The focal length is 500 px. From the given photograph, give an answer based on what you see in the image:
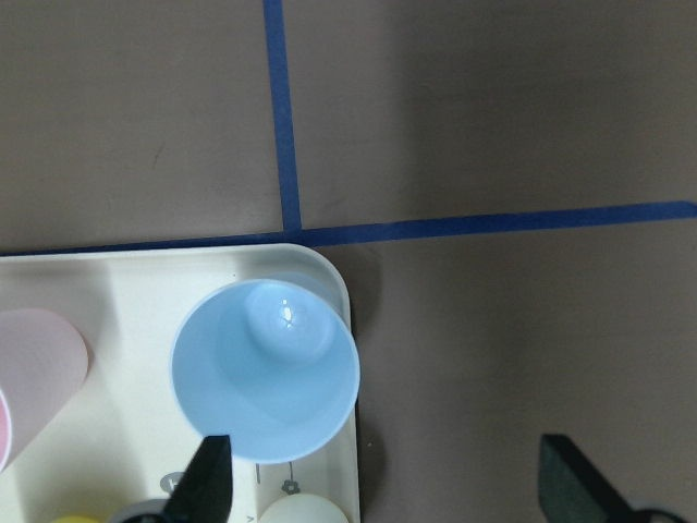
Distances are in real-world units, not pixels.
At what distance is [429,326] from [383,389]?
0.046 metres

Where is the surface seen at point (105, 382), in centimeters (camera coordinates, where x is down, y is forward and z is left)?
(6.8, 28.9, 14.1)

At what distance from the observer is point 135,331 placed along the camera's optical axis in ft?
0.935

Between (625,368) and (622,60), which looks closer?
(622,60)

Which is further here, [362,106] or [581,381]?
[581,381]

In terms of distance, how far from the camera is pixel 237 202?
276 millimetres

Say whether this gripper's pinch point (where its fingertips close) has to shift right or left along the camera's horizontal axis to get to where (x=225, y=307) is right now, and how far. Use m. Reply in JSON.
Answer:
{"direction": "left", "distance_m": 0.074}

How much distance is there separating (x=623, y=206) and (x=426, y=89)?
0.125 meters

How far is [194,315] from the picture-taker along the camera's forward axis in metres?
0.215

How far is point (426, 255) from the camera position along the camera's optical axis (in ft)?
0.919

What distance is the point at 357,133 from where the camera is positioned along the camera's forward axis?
0.271m

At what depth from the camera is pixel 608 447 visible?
0.296 metres

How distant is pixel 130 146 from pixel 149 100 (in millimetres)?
27

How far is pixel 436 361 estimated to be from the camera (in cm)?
28.9

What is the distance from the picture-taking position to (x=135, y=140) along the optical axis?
10.69 inches

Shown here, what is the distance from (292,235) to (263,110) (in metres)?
0.069

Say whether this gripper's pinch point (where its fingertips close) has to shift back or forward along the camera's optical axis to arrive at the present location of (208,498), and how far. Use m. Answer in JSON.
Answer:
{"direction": "back", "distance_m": 0.040}

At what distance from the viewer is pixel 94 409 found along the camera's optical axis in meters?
0.292

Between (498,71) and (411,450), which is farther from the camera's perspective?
(411,450)

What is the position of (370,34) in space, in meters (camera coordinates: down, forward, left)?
(-0.120, 0.263, -0.010)

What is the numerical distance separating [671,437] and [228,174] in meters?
0.296

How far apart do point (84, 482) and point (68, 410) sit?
4.5cm

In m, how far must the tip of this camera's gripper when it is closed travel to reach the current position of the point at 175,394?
0.098

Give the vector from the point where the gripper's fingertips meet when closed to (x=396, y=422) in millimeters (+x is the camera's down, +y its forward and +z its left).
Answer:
(35, 135, -14)

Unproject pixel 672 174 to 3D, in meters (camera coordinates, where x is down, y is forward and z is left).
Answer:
(-0.048, 0.273, -0.174)
